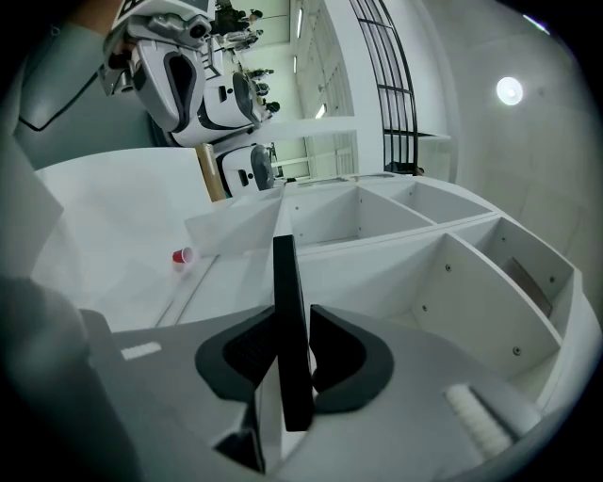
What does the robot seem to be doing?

Handling an item near white shelves

Work out how far the red cup at (184, 255) is from the camera's viewpoint. No need to be exact.

49 cm

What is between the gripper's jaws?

A thin black bar-shaped object

Depth estimate for point (285, 138), please. No need to be exact.

170 cm

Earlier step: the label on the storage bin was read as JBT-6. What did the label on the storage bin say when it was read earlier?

JBT-6

Distance of point (358, 123) from camera < 100 cm? (Y/N)

N

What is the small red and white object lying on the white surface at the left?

It looks like a small cup lying on its side.

